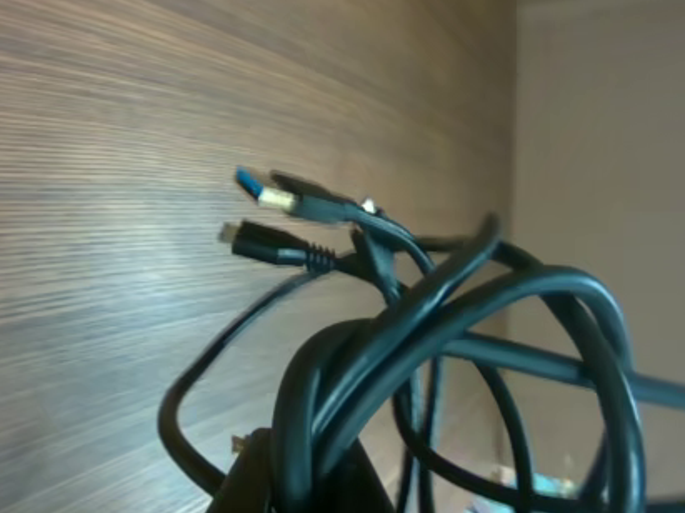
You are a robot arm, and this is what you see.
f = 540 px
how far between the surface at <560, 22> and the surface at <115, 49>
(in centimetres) About 81.0 centimetres
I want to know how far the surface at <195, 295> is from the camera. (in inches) About 12.2 inches
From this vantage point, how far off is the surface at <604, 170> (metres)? About 0.860 metres
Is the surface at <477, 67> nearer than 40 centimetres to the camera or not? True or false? False
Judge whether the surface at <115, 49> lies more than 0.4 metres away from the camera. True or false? False
